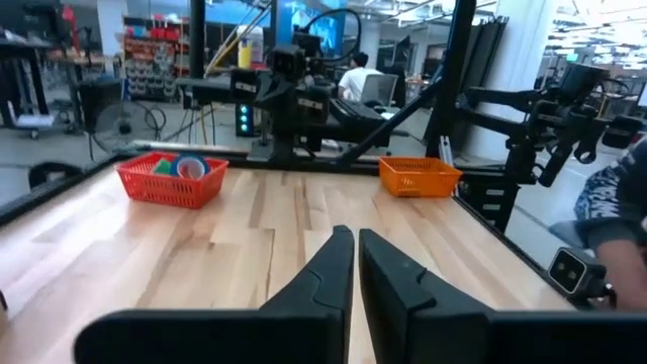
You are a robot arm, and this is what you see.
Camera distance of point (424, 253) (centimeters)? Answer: about 46.8 cm
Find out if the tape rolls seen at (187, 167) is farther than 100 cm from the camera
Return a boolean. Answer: false
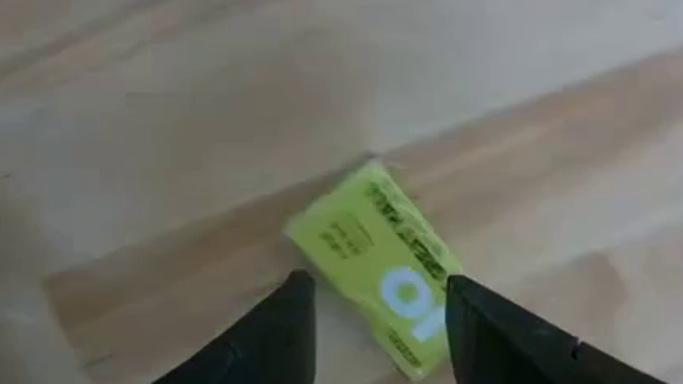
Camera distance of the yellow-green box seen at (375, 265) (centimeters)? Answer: about 14.0 cm
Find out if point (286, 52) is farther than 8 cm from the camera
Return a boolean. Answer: true
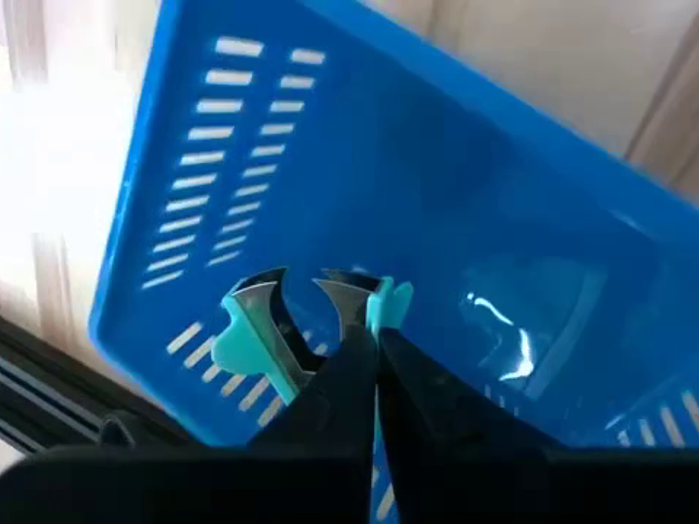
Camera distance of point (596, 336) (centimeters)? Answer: about 13.6 cm
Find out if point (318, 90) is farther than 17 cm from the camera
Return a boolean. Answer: false
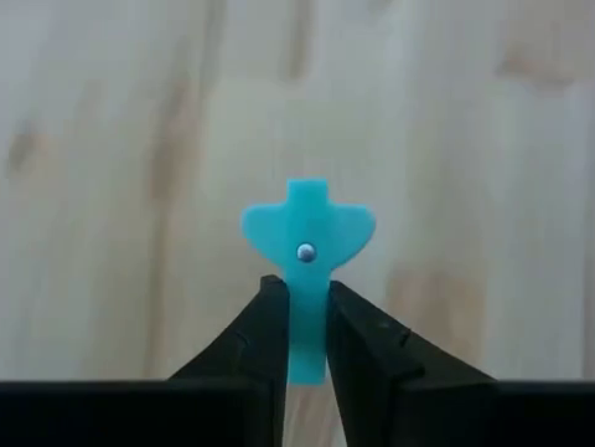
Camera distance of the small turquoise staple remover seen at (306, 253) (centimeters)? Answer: about 9.5 cm
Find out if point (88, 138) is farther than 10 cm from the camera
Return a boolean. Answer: true
